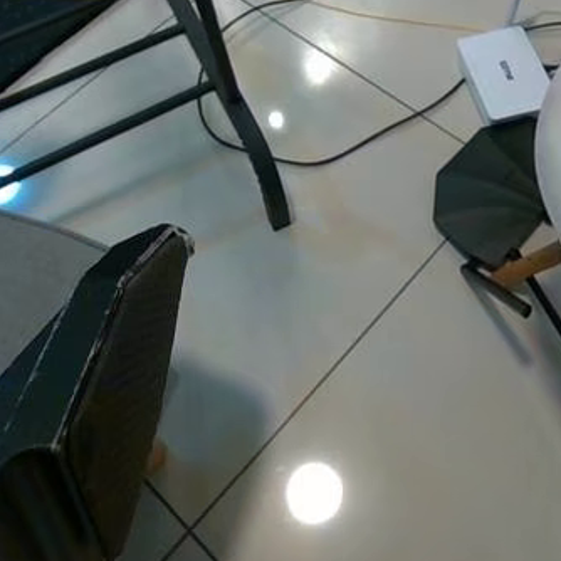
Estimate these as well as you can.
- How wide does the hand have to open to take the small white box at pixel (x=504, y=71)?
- 104 mm
